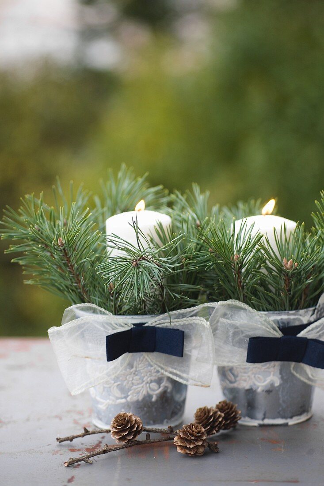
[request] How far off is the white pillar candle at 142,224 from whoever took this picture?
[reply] about 26.6 inches
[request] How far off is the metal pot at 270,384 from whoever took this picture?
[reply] about 27.4 inches
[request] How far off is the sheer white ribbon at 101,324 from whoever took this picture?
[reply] about 26.6 inches
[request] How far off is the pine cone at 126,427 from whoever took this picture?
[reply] about 25.9 inches
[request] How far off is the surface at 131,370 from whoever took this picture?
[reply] about 26.9 inches
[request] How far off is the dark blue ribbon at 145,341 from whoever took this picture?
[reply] about 26.5 inches
